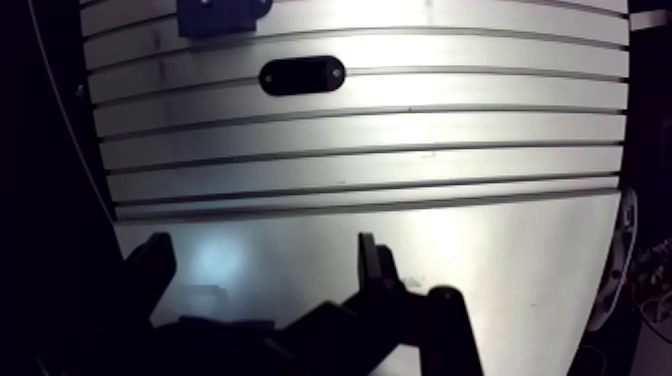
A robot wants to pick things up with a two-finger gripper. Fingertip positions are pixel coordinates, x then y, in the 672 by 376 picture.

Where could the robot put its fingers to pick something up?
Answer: [[300, 52], [305, 103]]

